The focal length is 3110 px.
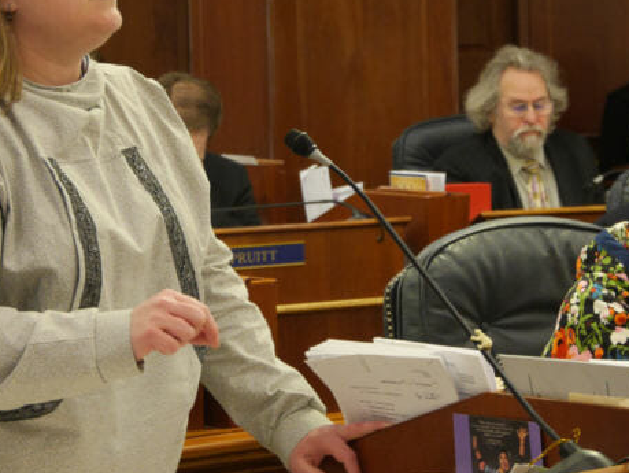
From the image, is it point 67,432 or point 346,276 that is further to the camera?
point 346,276

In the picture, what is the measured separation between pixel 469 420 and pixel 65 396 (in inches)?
25.3

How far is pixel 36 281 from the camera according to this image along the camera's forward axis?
3326mm

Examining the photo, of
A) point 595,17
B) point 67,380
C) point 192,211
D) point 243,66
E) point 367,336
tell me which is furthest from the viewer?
point 595,17

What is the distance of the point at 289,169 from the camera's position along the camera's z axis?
44.8 ft

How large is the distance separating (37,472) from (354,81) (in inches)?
416

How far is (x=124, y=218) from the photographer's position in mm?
3499

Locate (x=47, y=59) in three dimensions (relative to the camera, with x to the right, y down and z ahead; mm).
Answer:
(-307, -203, 3572)

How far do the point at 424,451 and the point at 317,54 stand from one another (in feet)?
32.9

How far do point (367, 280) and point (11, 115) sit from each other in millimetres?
5707

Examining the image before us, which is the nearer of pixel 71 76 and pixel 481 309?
pixel 71 76

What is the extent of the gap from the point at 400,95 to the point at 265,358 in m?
10.0

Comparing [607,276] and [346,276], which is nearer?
[607,276]

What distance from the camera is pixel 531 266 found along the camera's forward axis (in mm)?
6008

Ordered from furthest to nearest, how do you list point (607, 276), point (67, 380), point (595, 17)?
1. point (595, 17)
2. point (607, 276)
3. point (67, 380)

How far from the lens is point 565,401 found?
3.57 m

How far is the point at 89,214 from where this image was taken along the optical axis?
338cm

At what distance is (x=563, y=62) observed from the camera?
62.2 ft

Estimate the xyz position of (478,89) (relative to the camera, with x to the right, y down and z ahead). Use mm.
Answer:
(602, -537, 11388)

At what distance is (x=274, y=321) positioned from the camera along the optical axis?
684cm

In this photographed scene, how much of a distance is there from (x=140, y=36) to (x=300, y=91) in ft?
14.7

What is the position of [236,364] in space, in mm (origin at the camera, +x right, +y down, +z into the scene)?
(-100, 163, 3975)

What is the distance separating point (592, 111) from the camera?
18970 millimetres
